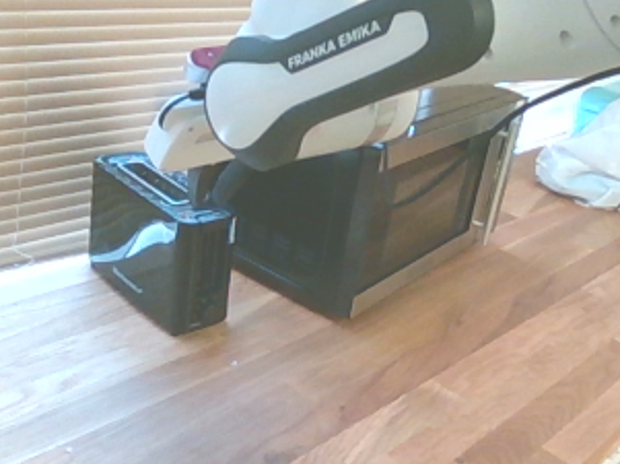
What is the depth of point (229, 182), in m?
0.883
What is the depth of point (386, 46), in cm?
50.2
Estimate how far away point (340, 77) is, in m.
0.529
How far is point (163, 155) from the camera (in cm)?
74.6
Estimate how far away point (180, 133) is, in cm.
72.7
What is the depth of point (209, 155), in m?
0.785
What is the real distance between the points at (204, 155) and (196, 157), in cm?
0.9
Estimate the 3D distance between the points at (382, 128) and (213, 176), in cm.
24.6
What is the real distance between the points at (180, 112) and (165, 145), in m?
0.036
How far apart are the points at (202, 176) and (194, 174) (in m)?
0.019
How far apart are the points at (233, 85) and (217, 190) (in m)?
0.329
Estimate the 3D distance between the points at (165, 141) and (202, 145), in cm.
3.8
